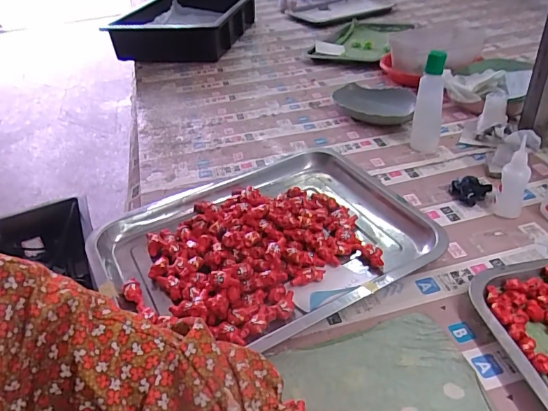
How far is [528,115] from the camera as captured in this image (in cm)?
63.6

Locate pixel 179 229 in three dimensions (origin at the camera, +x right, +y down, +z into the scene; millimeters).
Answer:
(-113, 29, 525)

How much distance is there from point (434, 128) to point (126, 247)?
456 mm

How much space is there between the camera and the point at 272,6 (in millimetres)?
1431

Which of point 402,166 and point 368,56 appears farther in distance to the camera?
point 368,56

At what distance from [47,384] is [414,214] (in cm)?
40.0

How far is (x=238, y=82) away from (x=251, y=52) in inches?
8.14

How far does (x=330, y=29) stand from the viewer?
1192mm

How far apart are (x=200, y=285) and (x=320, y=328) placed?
127 mm

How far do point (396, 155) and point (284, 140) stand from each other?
0.183 metres

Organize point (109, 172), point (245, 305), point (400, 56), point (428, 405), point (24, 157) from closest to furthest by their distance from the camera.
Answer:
point (428, 405), point (245, 305), point (400, 56), point (109, 172), point (24, 157)

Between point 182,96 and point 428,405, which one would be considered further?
point 182,96

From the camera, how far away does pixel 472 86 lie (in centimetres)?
70.6

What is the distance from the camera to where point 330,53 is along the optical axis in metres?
1.036

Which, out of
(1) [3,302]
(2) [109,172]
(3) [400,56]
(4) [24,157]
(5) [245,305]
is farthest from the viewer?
(4) [24,157]

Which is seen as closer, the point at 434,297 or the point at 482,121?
the point at 434,297

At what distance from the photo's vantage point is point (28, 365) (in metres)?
0.266

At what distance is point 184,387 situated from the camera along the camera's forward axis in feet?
0.837

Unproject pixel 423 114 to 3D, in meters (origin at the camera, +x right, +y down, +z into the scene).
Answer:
(0.215, -0.131, 0.634)

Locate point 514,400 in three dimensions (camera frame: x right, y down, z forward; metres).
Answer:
(0.192, 0.155, 0.353)

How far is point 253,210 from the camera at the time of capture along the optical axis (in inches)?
19.96

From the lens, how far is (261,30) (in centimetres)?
129.7

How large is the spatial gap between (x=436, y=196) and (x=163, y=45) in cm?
80.7
